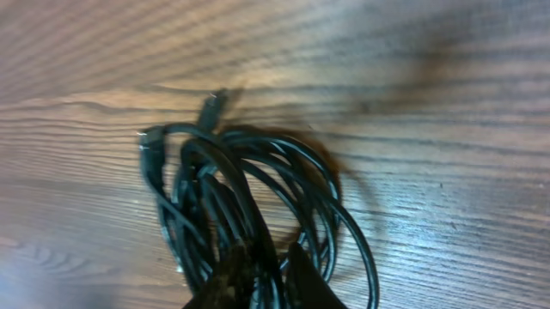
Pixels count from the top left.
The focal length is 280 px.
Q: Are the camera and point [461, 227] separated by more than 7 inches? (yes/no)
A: No
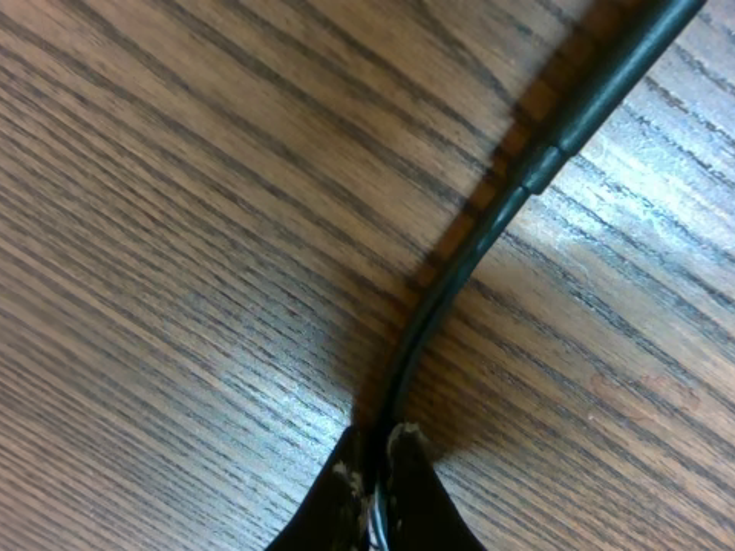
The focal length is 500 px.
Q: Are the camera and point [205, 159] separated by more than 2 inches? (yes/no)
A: Yes
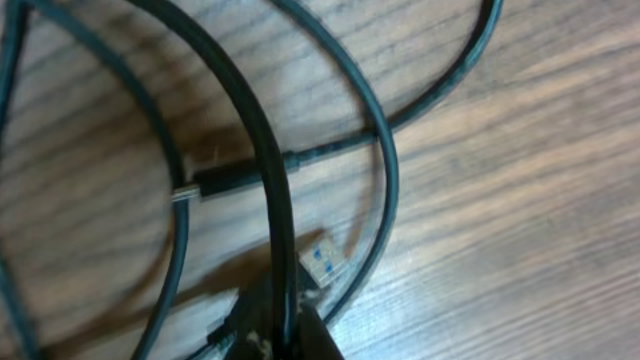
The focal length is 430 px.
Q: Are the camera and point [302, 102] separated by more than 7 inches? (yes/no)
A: No
